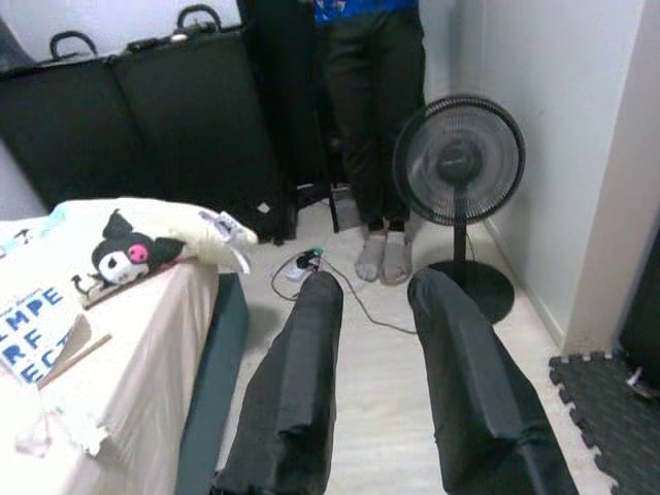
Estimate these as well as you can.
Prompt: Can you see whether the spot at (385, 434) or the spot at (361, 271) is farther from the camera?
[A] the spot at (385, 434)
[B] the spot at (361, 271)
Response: [B] the spot at (361, 271)

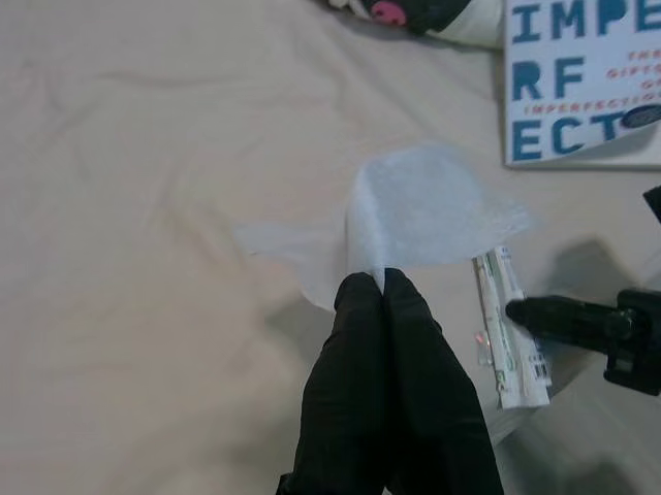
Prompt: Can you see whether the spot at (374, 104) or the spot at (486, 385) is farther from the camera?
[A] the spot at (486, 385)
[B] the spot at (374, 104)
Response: [B] the spot at (374, 104)

